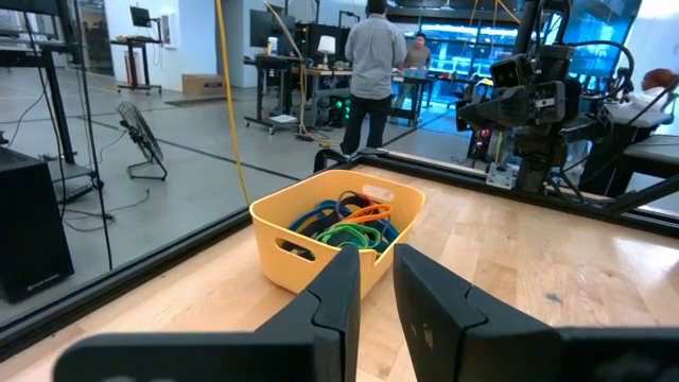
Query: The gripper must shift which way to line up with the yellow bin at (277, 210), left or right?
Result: Left
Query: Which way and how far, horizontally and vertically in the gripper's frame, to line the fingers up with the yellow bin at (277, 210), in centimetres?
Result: Left 8.6 cm, then down 9.7 cm
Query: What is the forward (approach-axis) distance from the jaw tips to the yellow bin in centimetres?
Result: Approx. 27.0 cm
